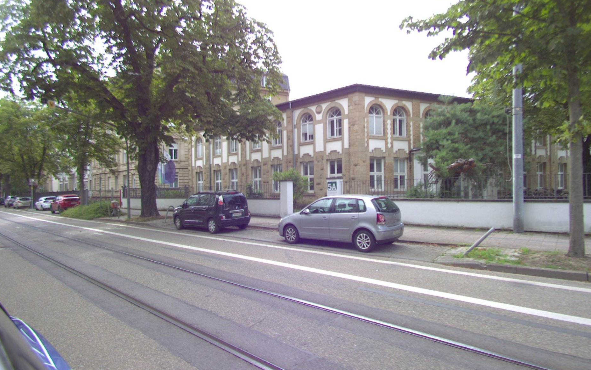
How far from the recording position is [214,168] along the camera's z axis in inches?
1210

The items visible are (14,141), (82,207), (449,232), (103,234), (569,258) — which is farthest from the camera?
(14,141)

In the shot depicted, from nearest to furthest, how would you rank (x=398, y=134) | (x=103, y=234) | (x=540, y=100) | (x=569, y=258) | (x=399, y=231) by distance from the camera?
(x=569, y=258), (x=540, y=100), (x=399, y=231), (x=103, y=234), (x=398, y=134)

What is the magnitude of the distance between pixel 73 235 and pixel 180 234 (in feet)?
13.5

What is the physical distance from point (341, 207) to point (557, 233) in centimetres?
639

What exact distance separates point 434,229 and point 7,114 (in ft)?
144

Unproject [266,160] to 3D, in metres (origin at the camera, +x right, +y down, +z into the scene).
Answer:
(-2.39, -1.97, 26.04)

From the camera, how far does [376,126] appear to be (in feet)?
70.8

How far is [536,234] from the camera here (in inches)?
371

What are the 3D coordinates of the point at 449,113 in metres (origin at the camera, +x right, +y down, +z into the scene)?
(7.77, -3.49, 16.12)

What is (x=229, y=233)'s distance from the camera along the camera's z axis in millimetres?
12311

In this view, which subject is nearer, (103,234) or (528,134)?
(103,234)

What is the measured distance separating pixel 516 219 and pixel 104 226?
17740 millimetres

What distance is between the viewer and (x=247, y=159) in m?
27.6

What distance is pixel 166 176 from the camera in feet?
89.3

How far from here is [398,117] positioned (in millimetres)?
22140

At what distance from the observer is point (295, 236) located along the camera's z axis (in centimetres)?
960

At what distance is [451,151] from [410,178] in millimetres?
7913

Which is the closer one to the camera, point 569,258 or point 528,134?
point 569,258

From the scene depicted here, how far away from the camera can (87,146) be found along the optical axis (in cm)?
2469

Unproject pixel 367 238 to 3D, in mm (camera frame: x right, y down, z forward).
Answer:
(1815, 1298, 8005)

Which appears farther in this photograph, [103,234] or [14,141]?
[14,141]

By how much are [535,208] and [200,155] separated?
2886 centimetres
